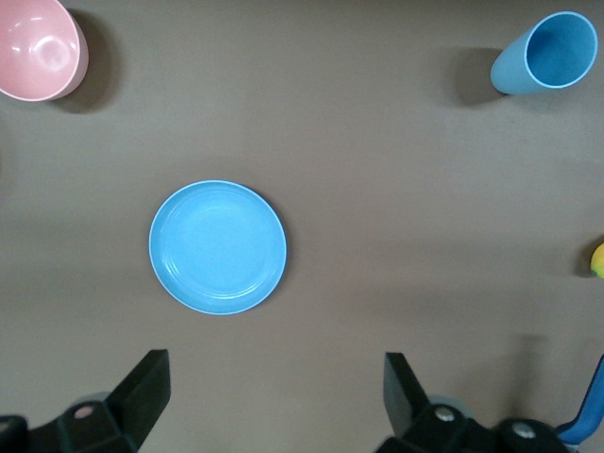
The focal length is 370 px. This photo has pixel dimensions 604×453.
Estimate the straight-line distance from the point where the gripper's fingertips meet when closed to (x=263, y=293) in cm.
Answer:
38.0

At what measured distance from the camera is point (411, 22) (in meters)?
0.484

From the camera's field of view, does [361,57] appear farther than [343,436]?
No

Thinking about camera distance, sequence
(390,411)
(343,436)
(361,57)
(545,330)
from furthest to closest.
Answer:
1. (343,436)
2. (545,330)
3. (361,57)
4. (390,411)

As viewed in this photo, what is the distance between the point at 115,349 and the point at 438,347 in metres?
0.512

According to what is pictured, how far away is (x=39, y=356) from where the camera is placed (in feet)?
1.917

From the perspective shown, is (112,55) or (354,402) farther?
(354,402)

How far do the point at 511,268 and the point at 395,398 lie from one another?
49.9 centimetres

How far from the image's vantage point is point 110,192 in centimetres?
53.4

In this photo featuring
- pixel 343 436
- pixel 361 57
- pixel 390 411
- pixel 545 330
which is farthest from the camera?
pixel 343 436

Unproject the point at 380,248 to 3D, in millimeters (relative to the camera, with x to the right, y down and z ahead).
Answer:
(113, 31, 541)

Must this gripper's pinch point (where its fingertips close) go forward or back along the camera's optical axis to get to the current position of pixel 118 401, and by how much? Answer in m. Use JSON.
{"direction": "back", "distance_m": 0.050}

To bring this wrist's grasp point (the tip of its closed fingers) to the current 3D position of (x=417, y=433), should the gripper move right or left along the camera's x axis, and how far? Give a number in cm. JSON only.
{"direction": "right", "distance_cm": 4.1}

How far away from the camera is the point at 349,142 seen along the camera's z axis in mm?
514

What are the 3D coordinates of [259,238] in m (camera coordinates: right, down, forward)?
(-0.067, 0.015, 0.538)

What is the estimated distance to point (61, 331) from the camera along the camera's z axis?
1.889ft

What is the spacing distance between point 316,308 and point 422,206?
0.219 m

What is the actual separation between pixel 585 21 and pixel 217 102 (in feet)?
1.446

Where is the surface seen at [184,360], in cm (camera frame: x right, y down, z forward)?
(-19.2, 21.1, 58.1)

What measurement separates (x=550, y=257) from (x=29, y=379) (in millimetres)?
843

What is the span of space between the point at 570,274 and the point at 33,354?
84.9cm

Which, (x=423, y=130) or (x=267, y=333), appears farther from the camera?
(x=267, y=333)

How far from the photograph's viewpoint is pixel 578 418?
0.490 meters

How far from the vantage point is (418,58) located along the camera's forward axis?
49.2 cm

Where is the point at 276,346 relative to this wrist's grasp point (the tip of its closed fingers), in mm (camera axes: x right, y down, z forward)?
(-34, 127, 410)

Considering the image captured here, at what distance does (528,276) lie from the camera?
54.5 centimetres

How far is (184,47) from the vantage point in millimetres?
495
